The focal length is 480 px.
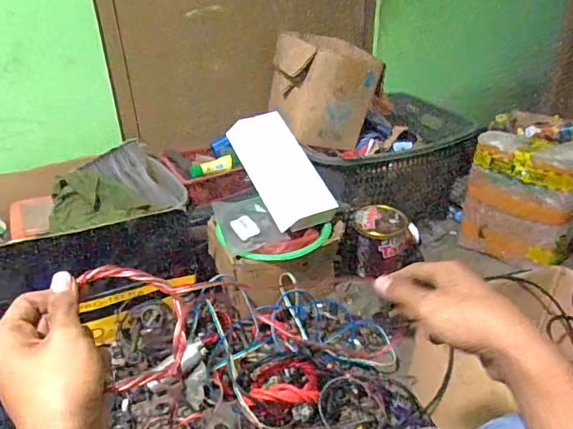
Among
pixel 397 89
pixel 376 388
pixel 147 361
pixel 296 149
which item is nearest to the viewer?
pixel 376 388

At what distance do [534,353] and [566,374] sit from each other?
0.020 m

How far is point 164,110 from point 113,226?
0.487m

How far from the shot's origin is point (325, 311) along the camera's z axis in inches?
44.95

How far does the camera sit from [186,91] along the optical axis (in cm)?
142.3

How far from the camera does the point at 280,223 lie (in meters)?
1.096

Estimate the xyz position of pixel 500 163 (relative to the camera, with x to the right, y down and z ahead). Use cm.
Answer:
(53.0, -12.8, 120.1)

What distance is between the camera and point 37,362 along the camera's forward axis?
11.82 inches

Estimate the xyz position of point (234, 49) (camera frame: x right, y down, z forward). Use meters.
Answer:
(-0.160, -0.507, 1.463)

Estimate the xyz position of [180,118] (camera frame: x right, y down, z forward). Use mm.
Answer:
(-324, -292, 1440)

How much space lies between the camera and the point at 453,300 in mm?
364

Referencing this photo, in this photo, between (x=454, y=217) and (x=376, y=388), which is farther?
(x=454, y=217)

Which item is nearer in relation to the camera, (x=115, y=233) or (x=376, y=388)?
(x=376, y=388)

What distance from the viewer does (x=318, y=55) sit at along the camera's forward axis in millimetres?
1153

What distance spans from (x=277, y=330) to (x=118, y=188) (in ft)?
1.645

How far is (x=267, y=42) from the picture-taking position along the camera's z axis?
1.498 metres

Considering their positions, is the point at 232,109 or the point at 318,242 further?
the point at 232,109

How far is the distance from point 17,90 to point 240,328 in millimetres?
814

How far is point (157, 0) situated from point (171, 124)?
343 millimetres

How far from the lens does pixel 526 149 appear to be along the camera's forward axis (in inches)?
44.83

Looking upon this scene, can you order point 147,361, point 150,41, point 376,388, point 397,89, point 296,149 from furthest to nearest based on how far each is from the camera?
1. point 397,89
2. point 150,41
3. point 296,149
4. point 147,361
5. point 376,388

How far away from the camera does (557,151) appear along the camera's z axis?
1096 mm

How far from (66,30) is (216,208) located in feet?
1.849
